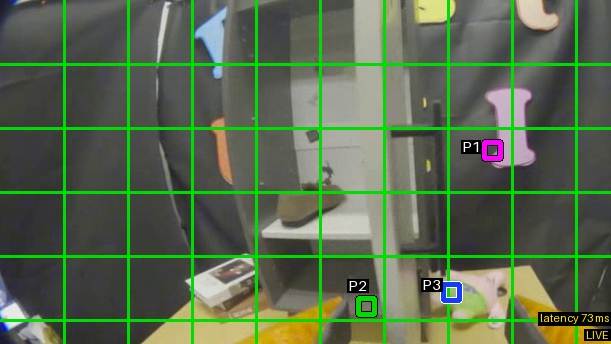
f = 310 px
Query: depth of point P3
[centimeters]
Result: About 66.3 cm.
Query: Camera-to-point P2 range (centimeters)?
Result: About 64.6 cm.
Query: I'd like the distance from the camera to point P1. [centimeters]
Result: About 89.8 cm.
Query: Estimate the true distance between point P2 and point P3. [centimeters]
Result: About 22.3 cm.
